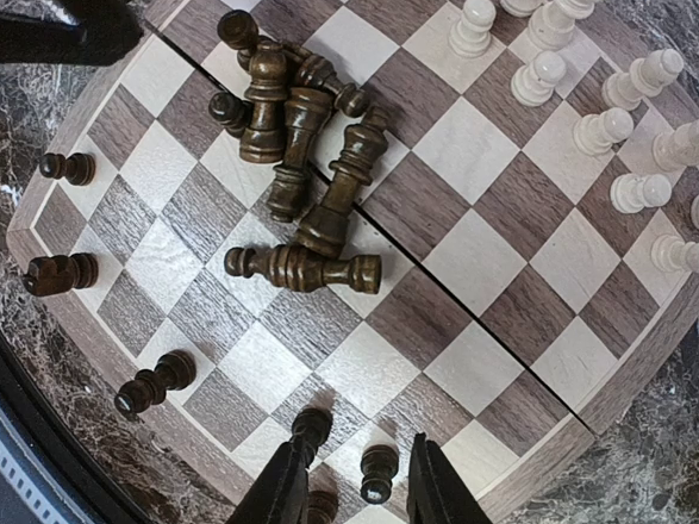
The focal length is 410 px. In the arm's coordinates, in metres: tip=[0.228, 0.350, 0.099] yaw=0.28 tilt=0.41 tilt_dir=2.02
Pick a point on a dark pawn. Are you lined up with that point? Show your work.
Dark pawn: at (173, 373)
Going straight down, the gripper lands at: (370, 378)
Error right in the picture ≈ -0.080 m
Error up in the picture ≈ 0.000 m
Picture right, in the arm's axes = (cos(yaw), sin(yaw)) = (cos(0.28), sin(0.28)) = (0.961, 0.276)
Picture up, in the arm's axes = (-sin(yaw), cos(yaw)) = (-0.276, 0.961)
Move = error right * picture right + error up * picture up = -0.080 * (0.961, 0.276) + 0.000 * (-0.276, 0.961) = (-0.077, -0.022) m
New position = tip + move = (0.228, 0.350) + (-0.077, -0.022) = (0.151, 0.328) m
Length of the move = sqrt((-0.077)^2 + (-0.022)^2) = 0.080 m
Lined up (within 0.02 m)? 0.080 >= 0.02, so no
